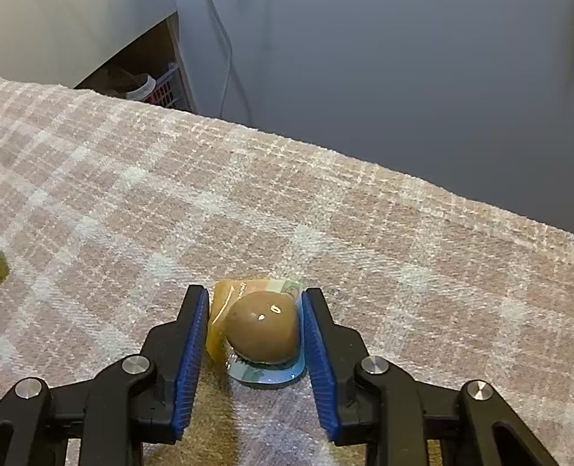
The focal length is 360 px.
### How far is the spot at pixel column 116, row 336 located from the spot at pixel column 82, row 189 (centimetres)?
9 cm

### So how far away from us is the spot at pixel column 306, row 275 in this picture (centimetres)?
14 cm

### depth of the spot at pixel column 507, row 102
In centimetres, please.
45 cm

### Kindly provide the distance between the spot at pixel column 507, row 102 and the spot at pixel column 306, row 275. In centimetres, please.
51 cm

